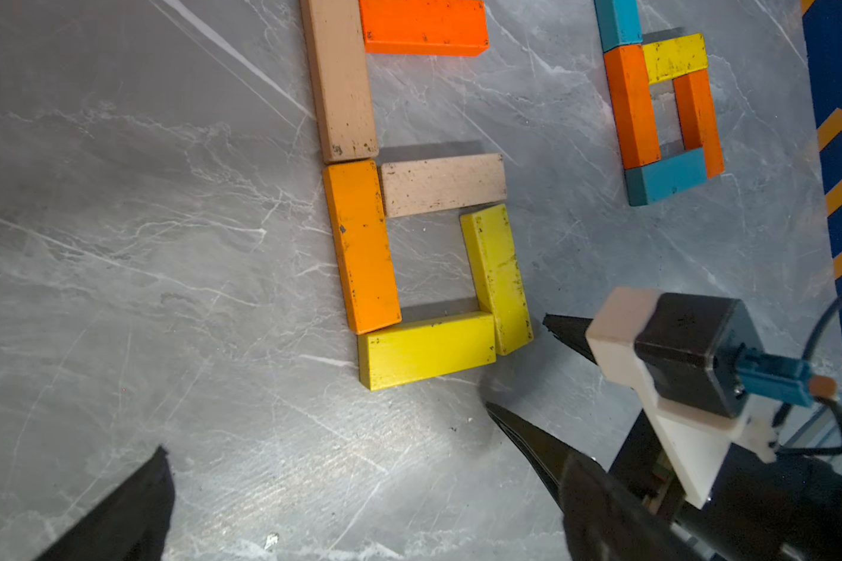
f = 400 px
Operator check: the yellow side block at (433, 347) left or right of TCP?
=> right
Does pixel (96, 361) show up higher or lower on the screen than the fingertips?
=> higher
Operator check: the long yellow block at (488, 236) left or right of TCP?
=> right
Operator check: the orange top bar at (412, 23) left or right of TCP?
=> right
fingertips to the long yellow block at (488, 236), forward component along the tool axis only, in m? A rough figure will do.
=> 0.17 meters
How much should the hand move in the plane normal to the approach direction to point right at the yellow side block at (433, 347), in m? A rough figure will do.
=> right: 0.04 meters, down: 0.07 meters
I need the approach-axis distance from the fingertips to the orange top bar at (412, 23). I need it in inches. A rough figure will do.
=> 8 inches
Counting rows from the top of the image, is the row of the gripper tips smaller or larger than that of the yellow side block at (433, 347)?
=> larger
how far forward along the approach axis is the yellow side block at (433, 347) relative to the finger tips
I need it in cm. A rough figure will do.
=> 12 centimeters
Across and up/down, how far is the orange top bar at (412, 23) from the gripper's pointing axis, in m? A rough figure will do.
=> right: 0.02 meters, up: 0.09 meters
